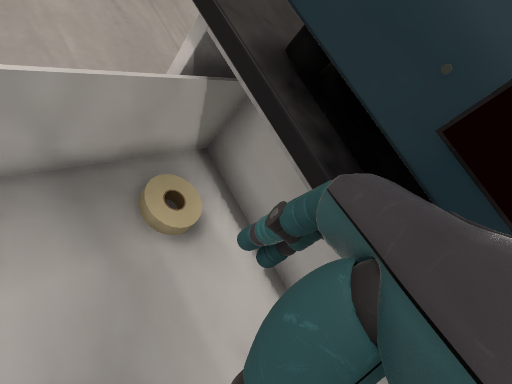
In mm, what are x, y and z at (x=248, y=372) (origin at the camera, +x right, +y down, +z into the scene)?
(-2, 48, 91)

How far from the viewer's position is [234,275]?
395mm

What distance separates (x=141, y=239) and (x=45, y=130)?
0.13 metres

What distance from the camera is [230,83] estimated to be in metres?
0.36

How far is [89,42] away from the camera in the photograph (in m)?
1.37

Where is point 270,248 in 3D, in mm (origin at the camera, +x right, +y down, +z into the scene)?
(8, 33, 197)

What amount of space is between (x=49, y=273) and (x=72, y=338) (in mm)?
57

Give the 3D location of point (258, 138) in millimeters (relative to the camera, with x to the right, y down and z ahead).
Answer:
(3, -65, 413)

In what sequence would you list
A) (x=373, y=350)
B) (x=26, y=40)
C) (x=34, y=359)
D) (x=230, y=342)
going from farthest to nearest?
(x=26, y=40), (x=230, y=342), (x=34, y=359), (x=373, y=350)

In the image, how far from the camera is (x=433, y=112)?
0.22m

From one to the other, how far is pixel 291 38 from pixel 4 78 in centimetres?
23.9

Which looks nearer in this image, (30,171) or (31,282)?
(31,282)

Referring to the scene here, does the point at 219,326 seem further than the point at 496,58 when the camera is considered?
Yes

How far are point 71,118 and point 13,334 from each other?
0.562 feet

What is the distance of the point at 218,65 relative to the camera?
0.37m

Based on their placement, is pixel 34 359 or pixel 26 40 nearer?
pixel 34 359

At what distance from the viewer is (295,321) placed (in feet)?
0.27

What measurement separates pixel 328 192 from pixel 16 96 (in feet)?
0.76

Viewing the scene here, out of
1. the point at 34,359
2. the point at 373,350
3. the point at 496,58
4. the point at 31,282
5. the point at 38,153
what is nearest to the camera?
the point at 373,350

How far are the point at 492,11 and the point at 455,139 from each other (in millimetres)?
71

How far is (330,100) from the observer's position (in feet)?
1.02

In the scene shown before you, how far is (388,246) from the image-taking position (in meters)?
0.08

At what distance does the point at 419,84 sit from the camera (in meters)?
0.22
